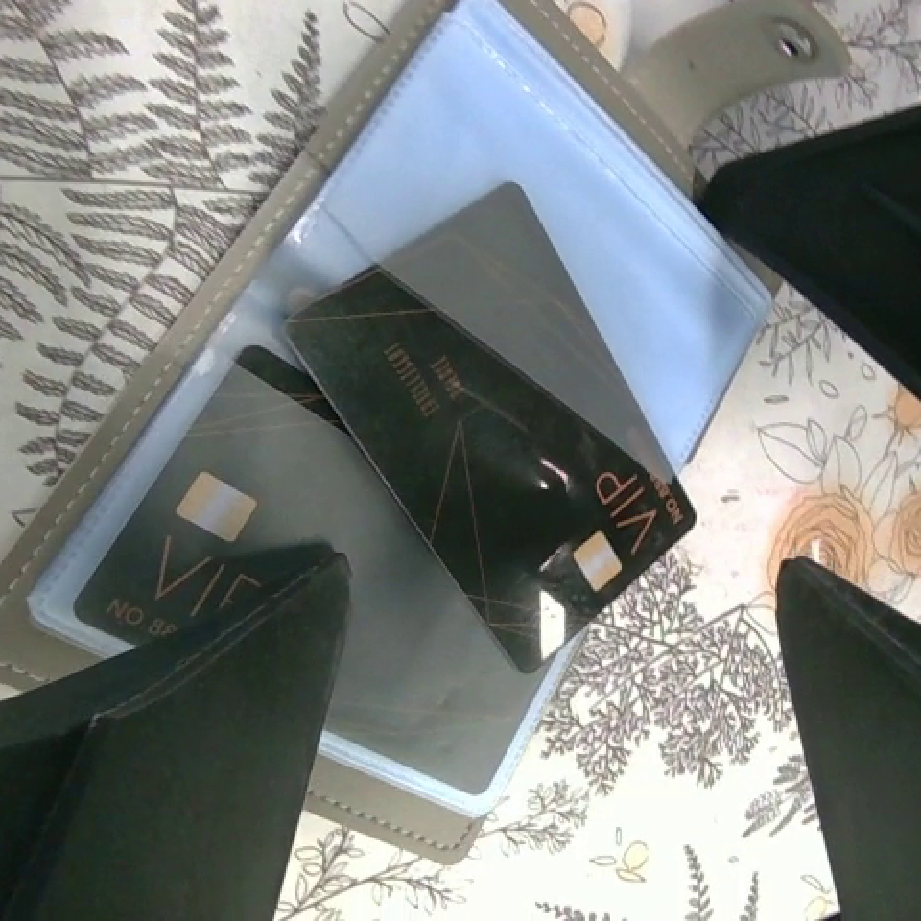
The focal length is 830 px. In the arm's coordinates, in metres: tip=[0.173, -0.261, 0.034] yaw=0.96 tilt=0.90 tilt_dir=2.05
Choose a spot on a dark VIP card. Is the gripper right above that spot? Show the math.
Dark VIP card: pixel (545, 517)
Spot straight below the gripper: (525, 556)
Offset right in the picture ≈ 0.005 m
Offset up in the picture ≈ 0.007 m
Picture right, in the arm's axes = (cos(yaw), sin(yaw)) = (cos(0.96), sin(0.96)) = (0.574, 0.819)
Picture up, in the arm's axes = (-sin(yaw), cos(yaw)) = (-0.819, 0.574)
Move = offset right · picture right + offset up · picture up = 0.005 · (0.574, 0.819) + 0.007 · (-0.819, 0.574) = (-0.003, 0.008) m
New position = tip + move = (0.173, -0.261) + (-0.003, 0.008) = (0.170, -0.253) m
Distance to move = √((-0.003)² + 0.008²) = 0.009 m
Lined up (within 0.02 m)? 0.009 < 0.02, so yes
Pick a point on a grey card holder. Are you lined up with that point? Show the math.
Grey card holder: pixel (173, 497)
Spot straight below the gripper: (525, 556)
Offset right in the picture ≈ -0.061 m
Offset up in the picture ≈ 0.014 m
Picture right, in the arm's axes = (cos(yaw), sin(yaw)) = (cos(0.96), sin(0.96)) = (0.574, 0.819)
Picture up, in the arm's axes = (-sin(yaw), cos(yaw)) = (-0.819, 0.574)
Move = offset right · picture right + offset up · picture up = -0.061 · (0.574, 0.819) + 0.014 · (-0.819, 0.574) = (-0.046, -0.042) m
New position = tip + move = (0.173, -0.261) + (-0.046, -0.042) = (0.127, -0.303) m
Distance to move = √((-0.046)² + (-0.042)²) = 0.062 m
Lined up (within 0.02 m)? 0.062 ≥ 0.02, so no
